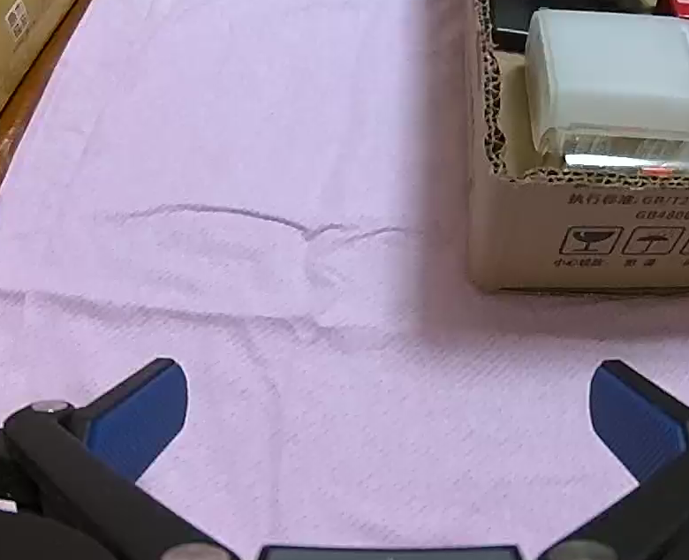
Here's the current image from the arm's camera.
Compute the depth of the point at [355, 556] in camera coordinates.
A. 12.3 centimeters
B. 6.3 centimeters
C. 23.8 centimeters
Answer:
B. 6.3 centimeters
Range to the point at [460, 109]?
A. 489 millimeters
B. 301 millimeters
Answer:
B. 301 millimeters
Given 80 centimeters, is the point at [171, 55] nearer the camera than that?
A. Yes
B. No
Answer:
A. Yes
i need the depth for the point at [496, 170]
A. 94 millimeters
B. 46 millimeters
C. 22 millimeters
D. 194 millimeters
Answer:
D. 194 millimeters
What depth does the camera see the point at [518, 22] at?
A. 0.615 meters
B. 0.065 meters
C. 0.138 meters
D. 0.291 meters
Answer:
D. 0.291 meters
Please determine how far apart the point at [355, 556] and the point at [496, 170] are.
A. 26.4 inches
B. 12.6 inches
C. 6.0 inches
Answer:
C. 6.0 inches
